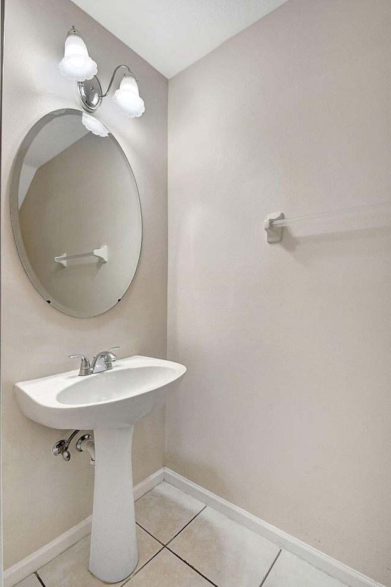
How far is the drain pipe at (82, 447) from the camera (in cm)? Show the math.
Endpoints: (90, 435), (91, 464)
Physical span ~ 11.9 cm
Span in the image = sqrt((91 - 90)**2 + (464 - 435)**2) = 29 px
Focal length ~ 330 px
Distance = focal length * physical span / span in the image = 330 * 11.9 / 29 = 135.4 cm
